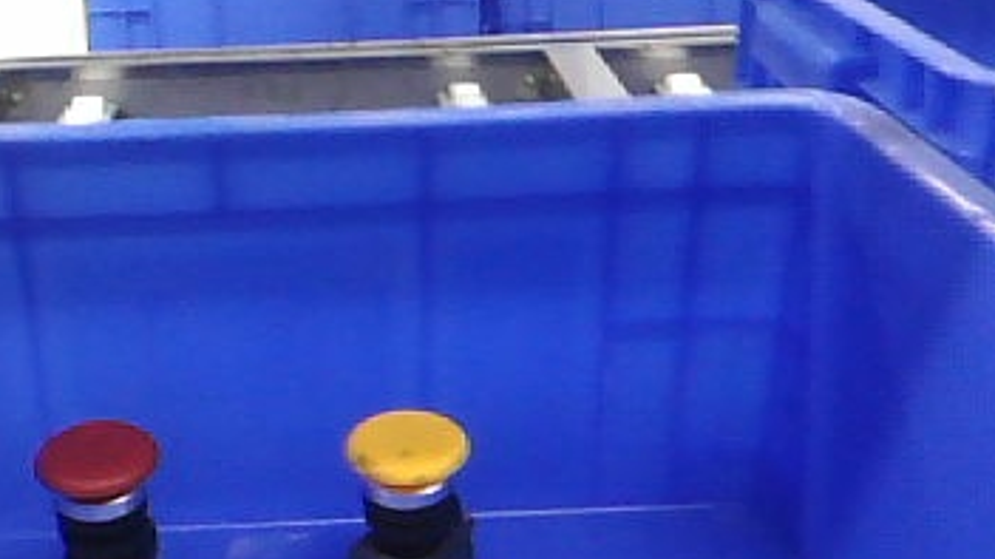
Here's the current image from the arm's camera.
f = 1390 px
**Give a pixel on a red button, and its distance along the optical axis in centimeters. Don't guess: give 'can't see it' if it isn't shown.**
(103, 463), 43.5 cm

